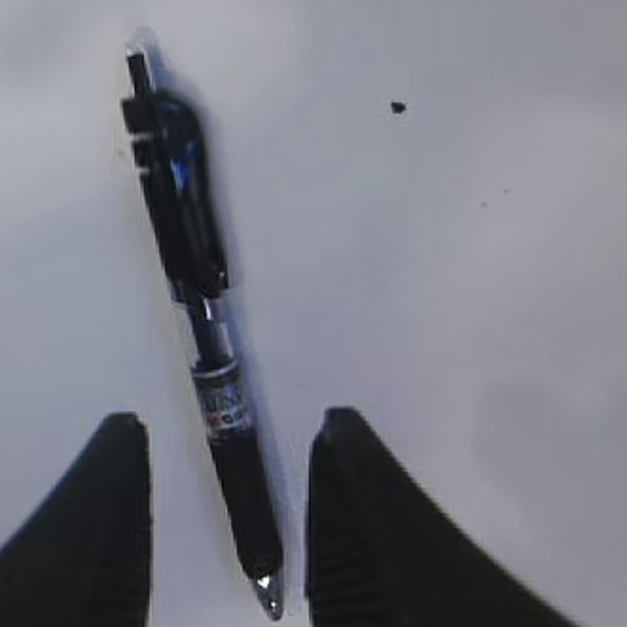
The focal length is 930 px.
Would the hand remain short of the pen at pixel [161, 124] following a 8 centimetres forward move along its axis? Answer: yes
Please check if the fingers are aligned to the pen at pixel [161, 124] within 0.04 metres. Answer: yes
